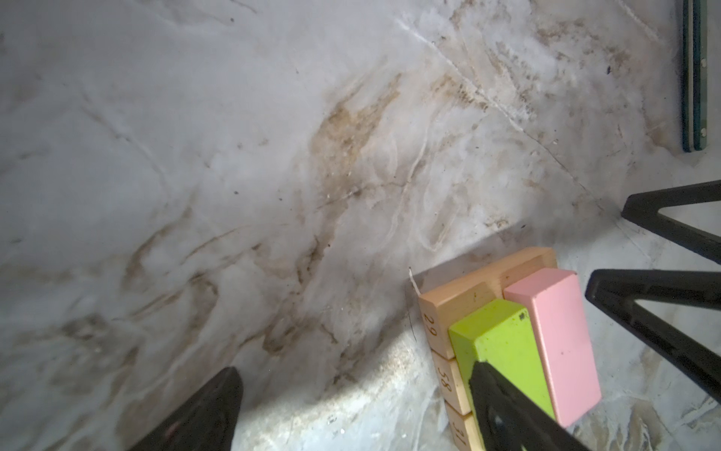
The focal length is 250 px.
**How far from the camera would you say the spot at (154, 90) is?**
I'd estimate 9.0 centimeters.

**How distant is the tan bars at pixel (460, 300) from the lime bar at pixel (503, 343)?**
Somewhere around 2.1 centimeters.

**Tell me: the spot at (293, 331) or the spot at (433, 404), which is nearer the camera?**
The spot at (293, 331), it seems.

**Tell me the distance from the viewpoint to the tan bars at pixel (460, 300).**
Depth: 11.2 centimeters.

**At what distance from the camera does the lime bar at pixel (503, 343) appear?**
Roughly 10.0 centimeters.

**between the spot at (68, 120) and the spot at (437, 383) which is further from camera**
The spot at (437, 383) is more distant.

**Checking: how far is the spot at (427, 436) from my camera right now?**
12.4 centimeters or so.

**Could you work out the distance between the spot at (220, 183) and the spot at (437, 383)?**
The distance is about 12.9 centimeters.

